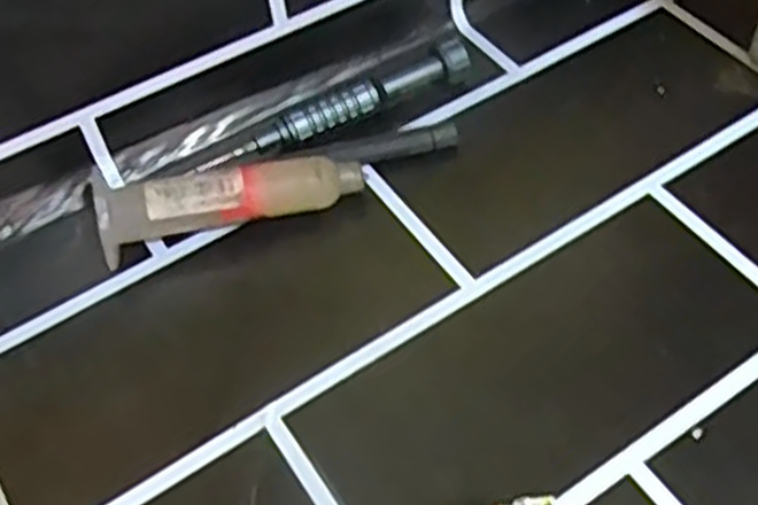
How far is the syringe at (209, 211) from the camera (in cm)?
30.7
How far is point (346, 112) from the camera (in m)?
0.329
